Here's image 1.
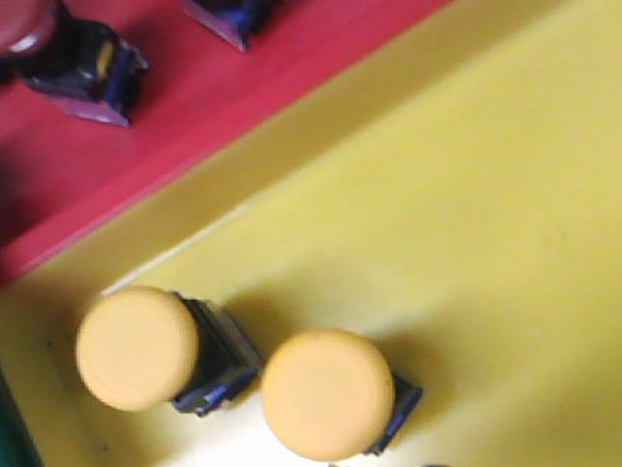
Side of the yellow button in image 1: left.
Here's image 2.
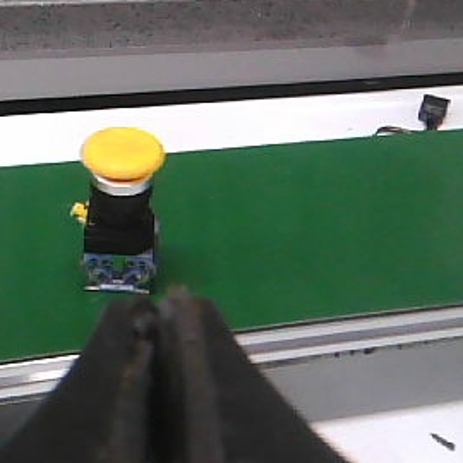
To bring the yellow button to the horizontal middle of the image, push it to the right.
